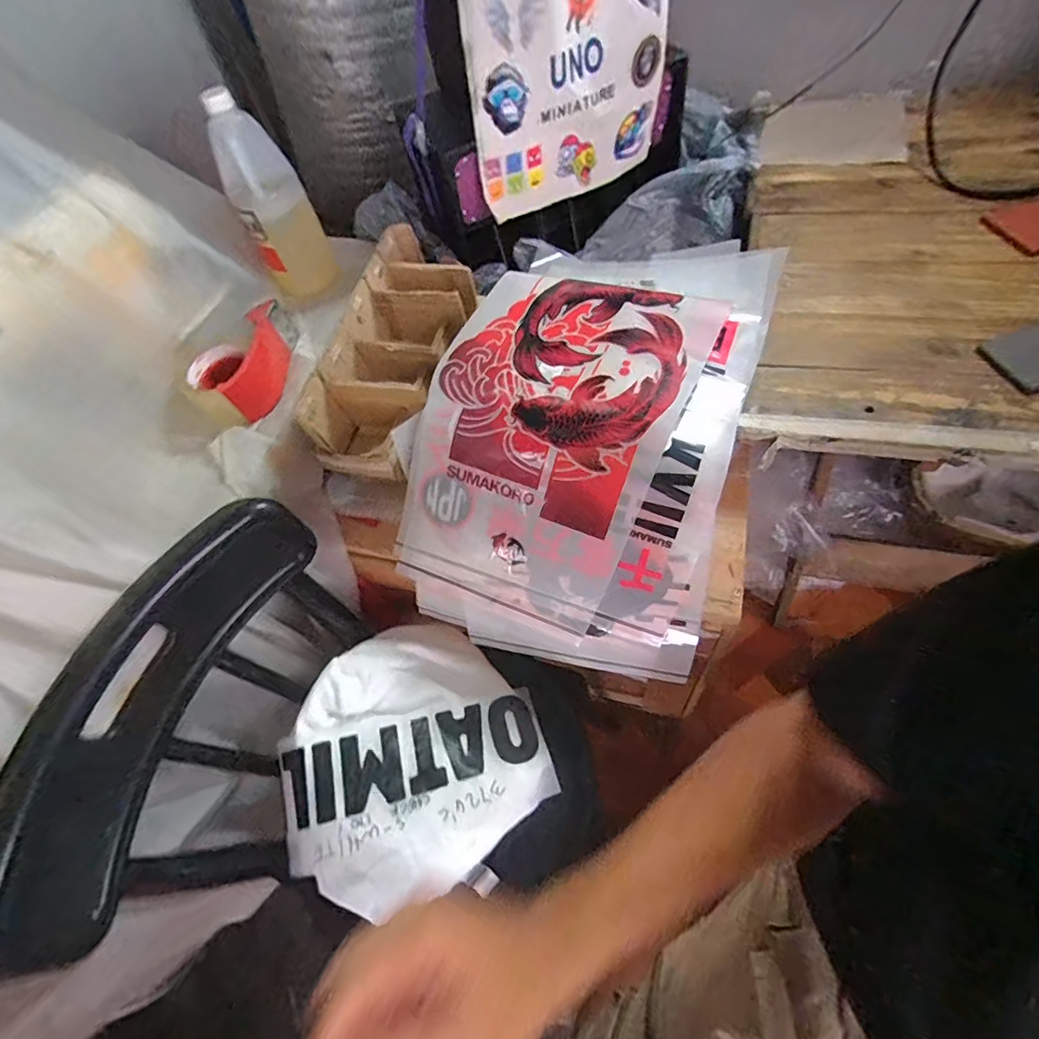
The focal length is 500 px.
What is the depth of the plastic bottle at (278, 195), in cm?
66.3
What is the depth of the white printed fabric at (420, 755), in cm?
60.3
